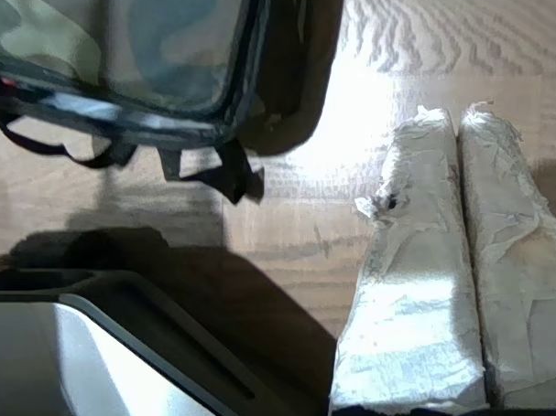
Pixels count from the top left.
Give the 3D distance separating the surface at (218,215) and the surface at (242,192).
5.3 centimeters
In terms of depth, which comes first from the camera: the surface at (242,192) or the surface at (199,363)?
The surface at (199,363)
Answer this for the image: the surface at (218,215) closer to the camera than the surface at (296,51)?
No
how much further back is the surface at (452,84) compared to the surface at (68,304)
16.2 centimeters
Depth of the surface at (226,128) from the viewer?
46.2 centimeters
Q: distance between the surface at (199,363) and the surface at (226,128)?
17.0 centimeters
